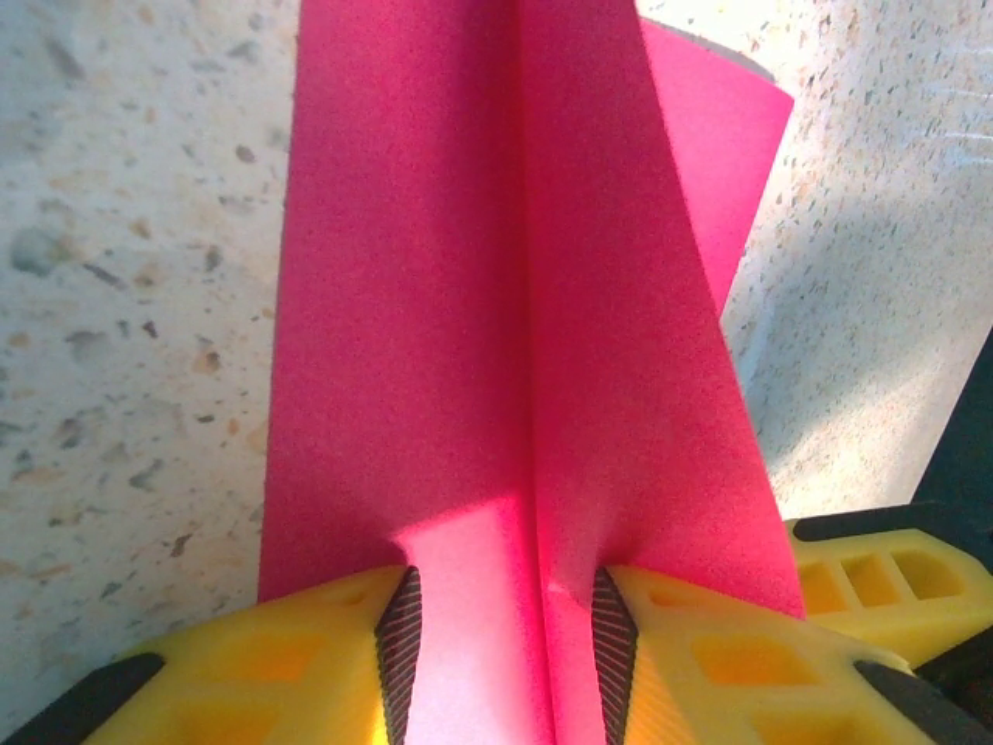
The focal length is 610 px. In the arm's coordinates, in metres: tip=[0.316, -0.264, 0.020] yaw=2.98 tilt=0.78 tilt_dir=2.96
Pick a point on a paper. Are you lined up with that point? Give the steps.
Paper: pixel (505, 387)
Going straight down, the gripper lands at: (471, 566)
Error right in the picture: about 0.008 m
Error up in the picture: about 0.031 m
Picture right, in the arm's axes = (cos(yaw), sin(yaw)) = (cos(2.98), sin(2.98)) = (-0.987, 0.161)
Picture up, in the arm's axes = (-sin(yaw), cos(yaw)) = (-0.161, -0.987)
Move = error right * picture right + error up * picture up = 0.008 * (-0.987, 0.161) + 0.031 * (-0.161, -0.987) = (-0.013, -0.029) m
New position = tip + move = (0.316, -0.264) + (-0.013, -0.029) = (0.303, -0.293) m
Length of the move = sqrt((-0.013)^2 + (-0.029)^2) = 0.032 m
Lined up (within 0.02 m)? 0.032 >= 0.02, so no
